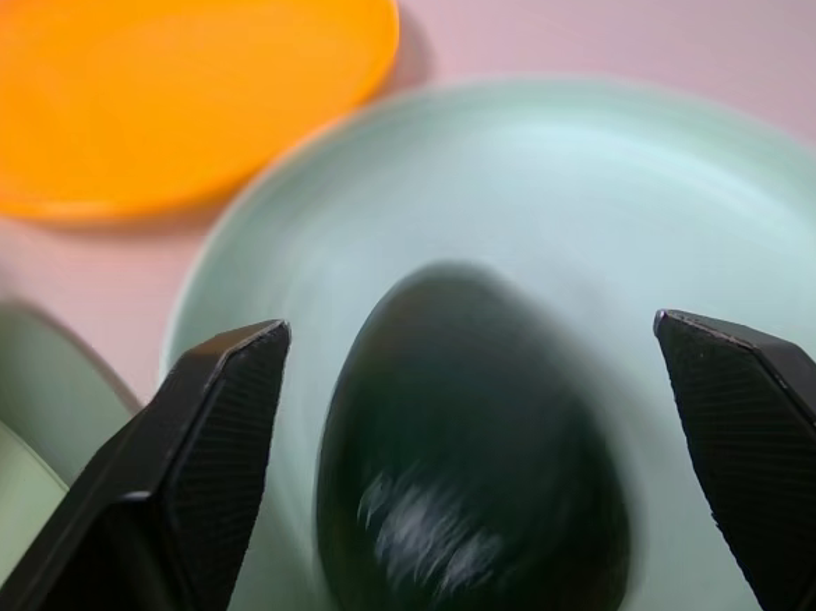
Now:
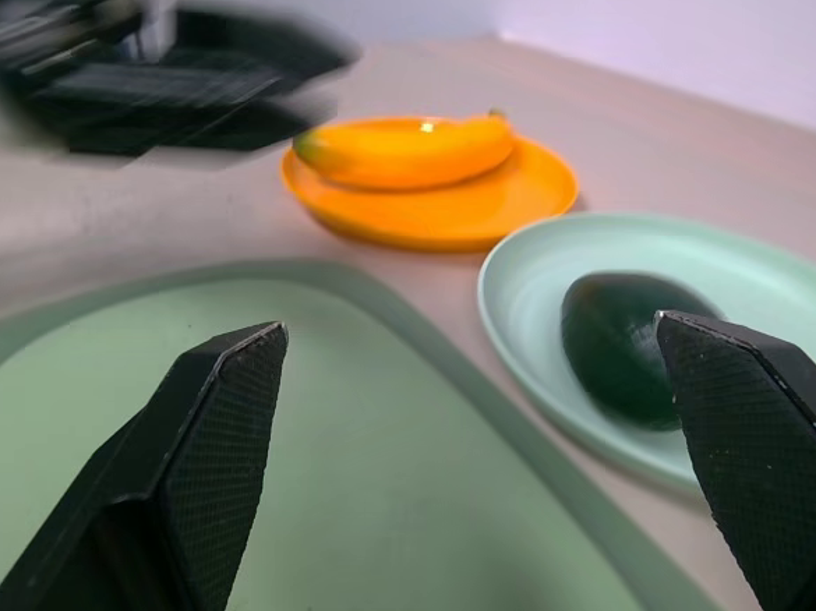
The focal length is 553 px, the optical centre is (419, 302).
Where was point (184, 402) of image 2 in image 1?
on the gripper
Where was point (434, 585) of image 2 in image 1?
out of view
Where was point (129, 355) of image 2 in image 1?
out of view
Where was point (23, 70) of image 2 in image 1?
out of view
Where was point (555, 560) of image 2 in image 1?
out of view
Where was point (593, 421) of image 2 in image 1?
hidden
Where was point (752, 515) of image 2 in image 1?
on the gripper
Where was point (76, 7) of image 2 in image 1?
out of view
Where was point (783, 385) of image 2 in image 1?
on the gripper
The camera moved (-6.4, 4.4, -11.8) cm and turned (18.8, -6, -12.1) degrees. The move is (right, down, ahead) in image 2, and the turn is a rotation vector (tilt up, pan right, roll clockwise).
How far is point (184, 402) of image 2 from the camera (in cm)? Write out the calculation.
In image 1: it moves with the camera, so can't triangulate
Depth by eye ≈ 6.8 cm
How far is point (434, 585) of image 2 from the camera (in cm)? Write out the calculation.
In image 1: out of view, so can't triangulate
Depth by eye ≈ 15.6 cm
